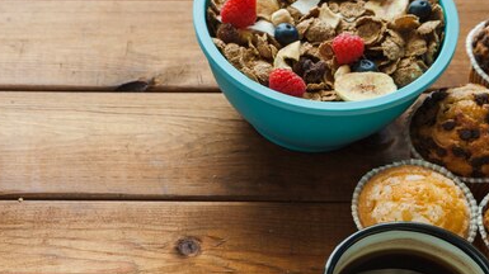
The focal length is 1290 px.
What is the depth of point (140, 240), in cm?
71.9
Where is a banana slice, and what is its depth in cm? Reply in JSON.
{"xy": [363, 85], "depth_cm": 70.4}
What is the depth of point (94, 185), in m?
0.742
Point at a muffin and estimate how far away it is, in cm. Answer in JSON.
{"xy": [414, 198], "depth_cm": 69.4}
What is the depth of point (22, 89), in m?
0.787
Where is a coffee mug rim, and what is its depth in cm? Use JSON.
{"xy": [440, 236], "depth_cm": 61.6}
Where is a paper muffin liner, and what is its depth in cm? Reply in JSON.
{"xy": [429, 168], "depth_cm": 71.8}
